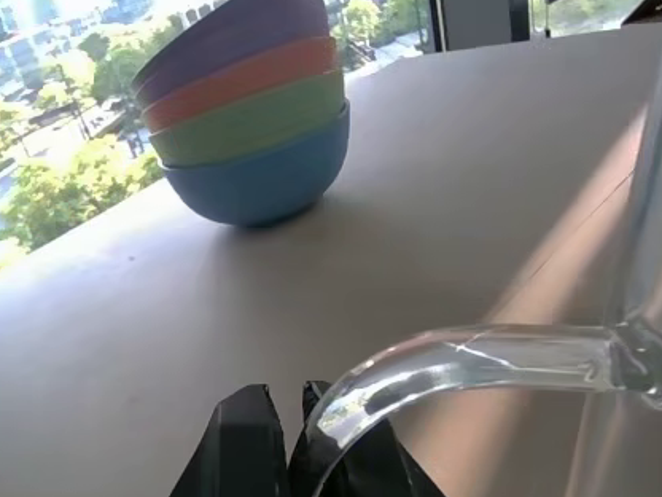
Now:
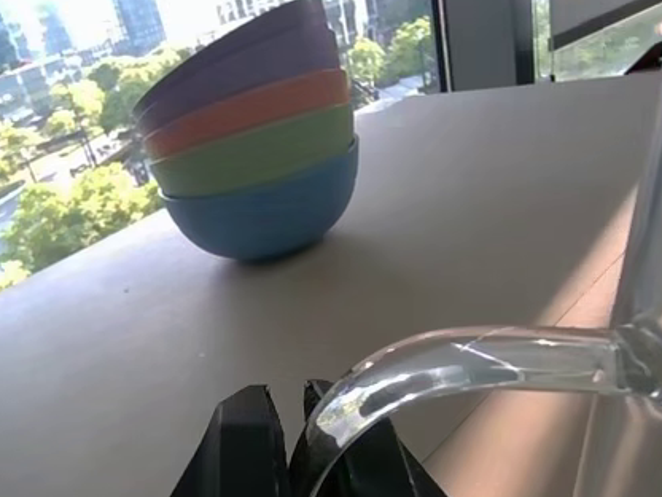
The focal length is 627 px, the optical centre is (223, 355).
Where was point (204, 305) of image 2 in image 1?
[207, 269]
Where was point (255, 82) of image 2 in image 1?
[249, 52]
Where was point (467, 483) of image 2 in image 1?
[454, 416]
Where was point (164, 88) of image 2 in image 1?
[162, 60]
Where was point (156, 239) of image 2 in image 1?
[158, 209]
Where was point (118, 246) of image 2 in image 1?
[120, 217]
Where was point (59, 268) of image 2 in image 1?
[62, 241]
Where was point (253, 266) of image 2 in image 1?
[253, 231]
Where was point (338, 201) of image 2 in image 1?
[331, 165]
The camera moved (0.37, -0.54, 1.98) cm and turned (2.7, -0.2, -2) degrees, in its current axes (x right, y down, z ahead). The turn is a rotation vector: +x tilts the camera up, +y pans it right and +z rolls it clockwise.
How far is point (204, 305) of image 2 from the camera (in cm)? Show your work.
Same point in image 1: (207, 269)
Lens distortion: small
Without the rotation = (207, 269) rotated by (-2.7, 0.2, 2) degrees = (212, 298)
Shift in x = 212 − 204 = 8 px, too small to triangulate
Estimated depth ≈ 35.9 cm
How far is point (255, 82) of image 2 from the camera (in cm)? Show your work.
Same point in image 1: (249, 52)
Lens distortion: small
Without the rotation = (249, 52) rotated by (-2.7, 0.2, 2) degrees = (260, 89)
Shift in y = 89 − 82 = 7 px, too small to triangulate
Estimated depth ≈ 32.0 cm
